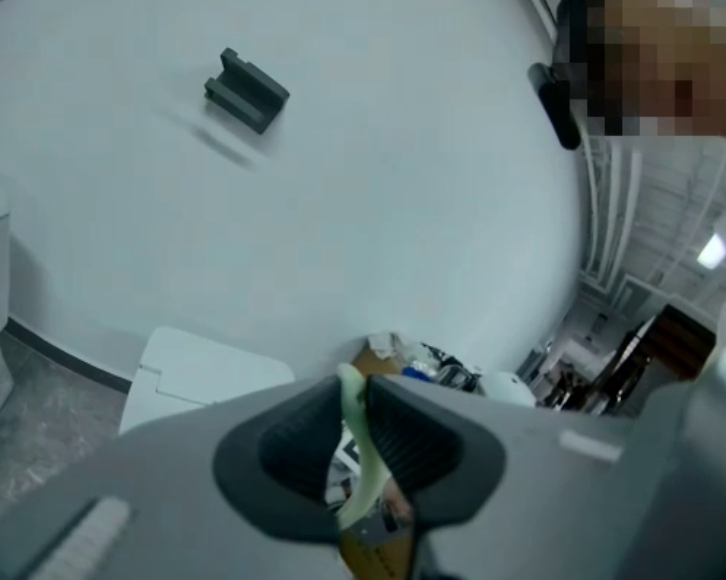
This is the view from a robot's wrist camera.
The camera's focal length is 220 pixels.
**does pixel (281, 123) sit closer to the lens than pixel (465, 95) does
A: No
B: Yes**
B

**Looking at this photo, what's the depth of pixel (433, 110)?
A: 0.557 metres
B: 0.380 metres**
A

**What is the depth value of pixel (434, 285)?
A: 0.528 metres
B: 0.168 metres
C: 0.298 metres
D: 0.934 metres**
D

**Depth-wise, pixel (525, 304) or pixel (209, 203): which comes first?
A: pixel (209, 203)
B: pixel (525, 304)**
A

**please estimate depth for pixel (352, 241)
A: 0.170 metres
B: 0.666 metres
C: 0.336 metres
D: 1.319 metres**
B

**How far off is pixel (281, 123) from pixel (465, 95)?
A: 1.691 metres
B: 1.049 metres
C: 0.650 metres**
C

